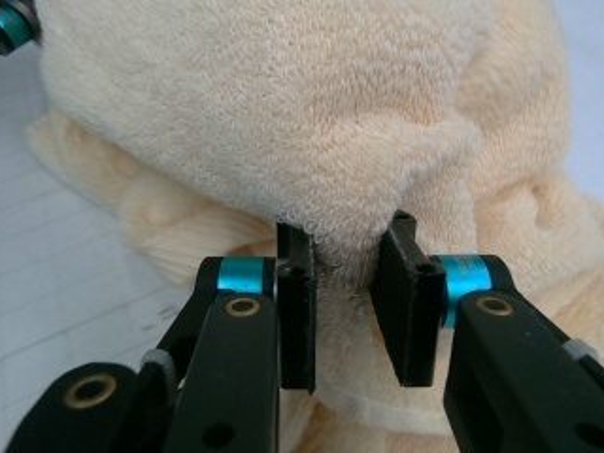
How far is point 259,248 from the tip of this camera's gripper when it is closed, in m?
0.05

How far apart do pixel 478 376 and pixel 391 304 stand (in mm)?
28

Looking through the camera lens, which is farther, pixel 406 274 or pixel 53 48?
pixel 53 48

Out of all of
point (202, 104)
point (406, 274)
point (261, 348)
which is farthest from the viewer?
point (202, 104)

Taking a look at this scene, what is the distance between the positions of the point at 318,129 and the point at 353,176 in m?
0.01

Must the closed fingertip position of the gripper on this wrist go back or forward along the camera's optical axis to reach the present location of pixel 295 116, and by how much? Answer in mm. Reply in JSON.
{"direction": "back", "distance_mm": 20}

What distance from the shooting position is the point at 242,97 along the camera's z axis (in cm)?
9.5

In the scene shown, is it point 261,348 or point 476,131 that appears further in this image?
point 476,131

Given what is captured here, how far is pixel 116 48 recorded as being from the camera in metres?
0.12

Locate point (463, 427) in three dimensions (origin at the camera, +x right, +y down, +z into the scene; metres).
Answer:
(0.027, 0.034, 0.068)

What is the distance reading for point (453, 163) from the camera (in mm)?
115

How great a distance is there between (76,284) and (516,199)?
0.18 metres

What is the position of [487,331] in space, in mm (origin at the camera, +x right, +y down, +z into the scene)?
(28, 16, 63)

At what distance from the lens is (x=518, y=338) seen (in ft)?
0.20

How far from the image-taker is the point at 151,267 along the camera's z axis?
0.17m

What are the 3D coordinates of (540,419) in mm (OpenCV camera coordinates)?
(27, 22, 47)

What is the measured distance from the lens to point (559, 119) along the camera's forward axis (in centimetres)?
14.0

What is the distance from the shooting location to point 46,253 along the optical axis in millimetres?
179

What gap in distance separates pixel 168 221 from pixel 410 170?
0.11 m

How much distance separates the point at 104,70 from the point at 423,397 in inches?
5.19

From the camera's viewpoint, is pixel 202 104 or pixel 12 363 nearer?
pixel 202 104

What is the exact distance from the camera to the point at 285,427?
10.8 centimetres

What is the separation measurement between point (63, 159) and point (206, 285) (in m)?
0.16

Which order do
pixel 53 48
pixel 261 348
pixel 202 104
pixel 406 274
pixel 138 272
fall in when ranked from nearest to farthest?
pixel 261 348 → pixel 406 274 → pixel 202 104 → pixel 53 48 → pixel 138 272

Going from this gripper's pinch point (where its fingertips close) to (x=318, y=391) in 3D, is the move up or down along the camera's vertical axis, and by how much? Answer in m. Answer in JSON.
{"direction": "down", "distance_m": 0.037}

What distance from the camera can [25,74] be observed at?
0.26 m

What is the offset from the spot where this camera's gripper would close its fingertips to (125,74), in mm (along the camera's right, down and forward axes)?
(-60, -51, 8)
